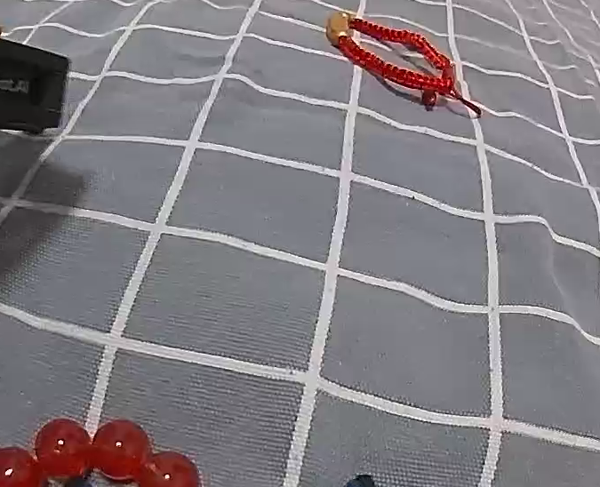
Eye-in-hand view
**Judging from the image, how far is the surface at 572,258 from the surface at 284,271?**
10.0 cm

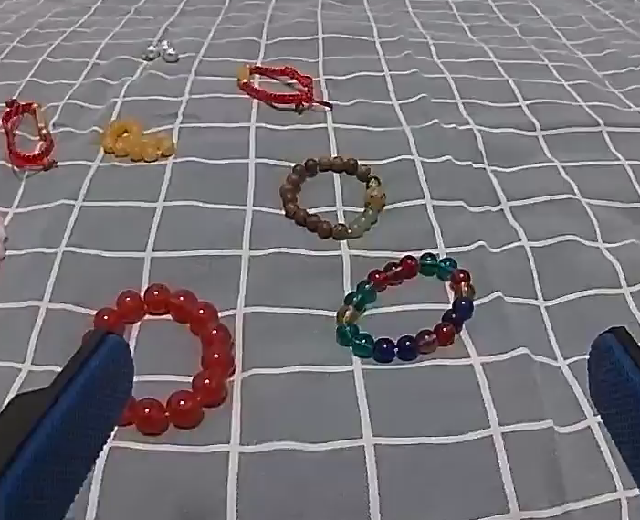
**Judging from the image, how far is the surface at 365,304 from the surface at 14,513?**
20.4 cm

